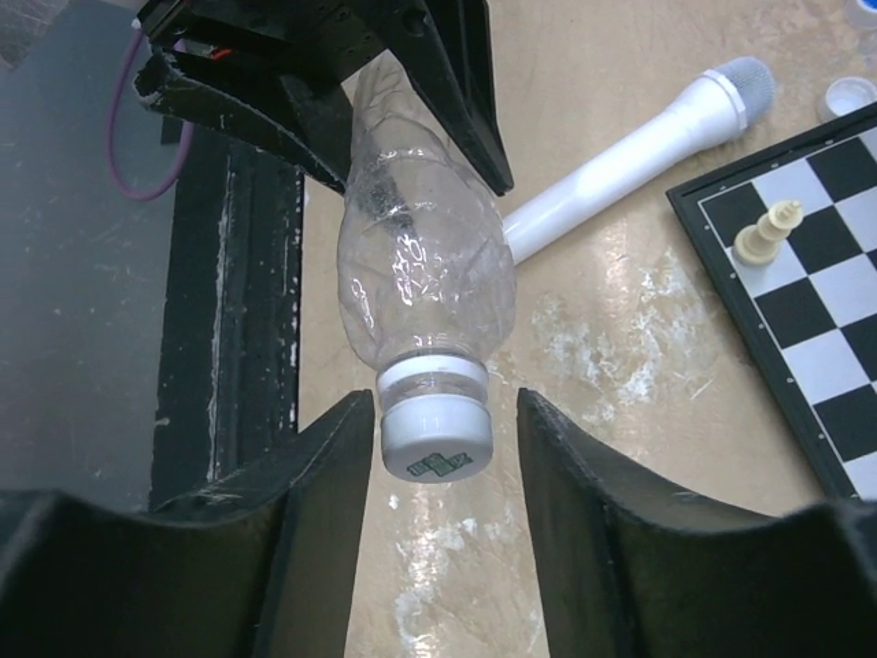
(1) Suppose you trimmed away the left half of the picture. Would most of the cap at (847, 95) remain?
Solution: yes
(2) Picture this frame reflected across its horizontal center line. On which side of the white microphone, right or left, does the bottle at (425, 254) land?
Solution: left
(3) If a reach ended at the bottle at (425, 254) instead of the white microphone, which way must the arm go to fix it, right or left?
Solution: right
(4) If the two objects were actually the same size, which would look bigger in the image, the white microphone or the bottle at (425, 254)?
Solution: the bottle
